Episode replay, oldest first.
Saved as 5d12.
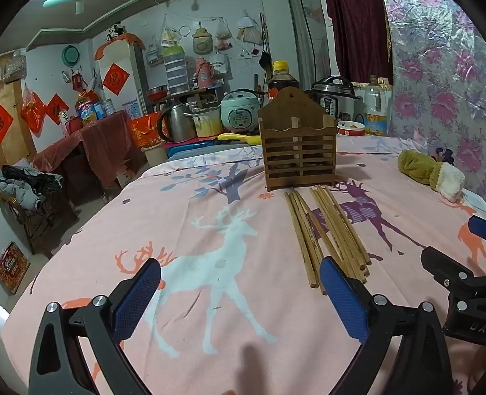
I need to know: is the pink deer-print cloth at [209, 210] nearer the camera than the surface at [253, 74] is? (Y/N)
Y
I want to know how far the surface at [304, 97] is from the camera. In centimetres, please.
35.1
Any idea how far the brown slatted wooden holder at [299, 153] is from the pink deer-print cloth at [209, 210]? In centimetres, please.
19.3
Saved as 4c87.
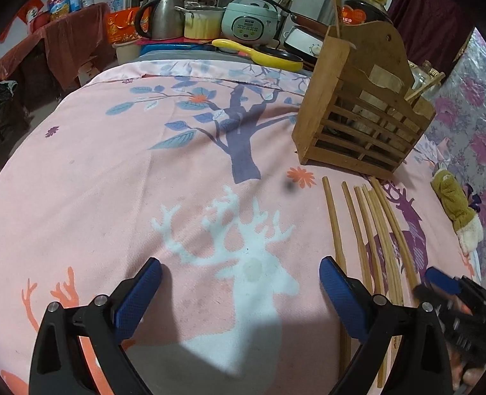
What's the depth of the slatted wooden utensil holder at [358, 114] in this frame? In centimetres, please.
15.5
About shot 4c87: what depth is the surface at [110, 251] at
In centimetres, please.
10.7
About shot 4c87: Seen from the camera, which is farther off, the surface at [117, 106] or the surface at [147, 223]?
surface at [117, 106]
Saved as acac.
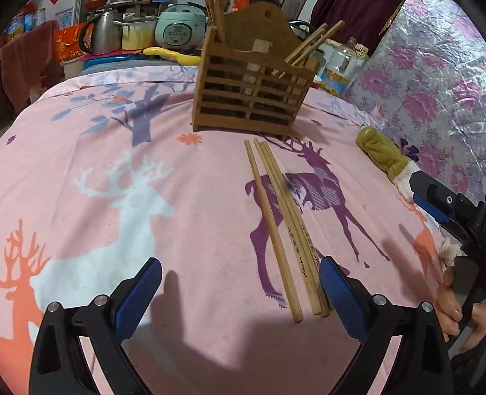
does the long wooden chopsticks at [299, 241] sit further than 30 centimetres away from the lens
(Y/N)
N
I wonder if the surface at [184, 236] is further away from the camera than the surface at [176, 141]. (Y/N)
N
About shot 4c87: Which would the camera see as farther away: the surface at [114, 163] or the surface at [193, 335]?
surface at [114, 163]
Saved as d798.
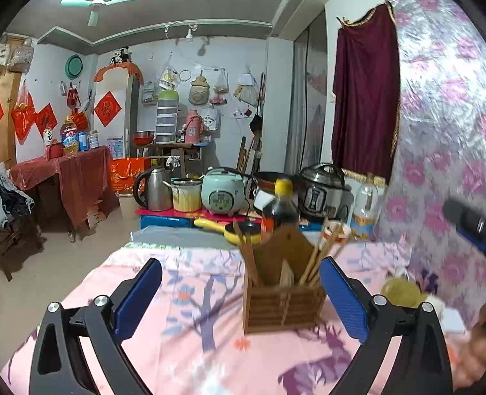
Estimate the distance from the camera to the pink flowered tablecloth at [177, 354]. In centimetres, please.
23.1
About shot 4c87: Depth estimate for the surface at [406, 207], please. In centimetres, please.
20.3
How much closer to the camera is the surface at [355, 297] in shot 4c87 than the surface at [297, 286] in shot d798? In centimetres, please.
21.1
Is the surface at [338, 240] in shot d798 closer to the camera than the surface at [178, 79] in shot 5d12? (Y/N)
Y
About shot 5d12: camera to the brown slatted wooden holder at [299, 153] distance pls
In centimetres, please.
34.5
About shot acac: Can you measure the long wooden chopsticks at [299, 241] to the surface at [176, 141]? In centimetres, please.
17.0
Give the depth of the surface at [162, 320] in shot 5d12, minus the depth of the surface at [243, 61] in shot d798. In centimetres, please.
-185.1
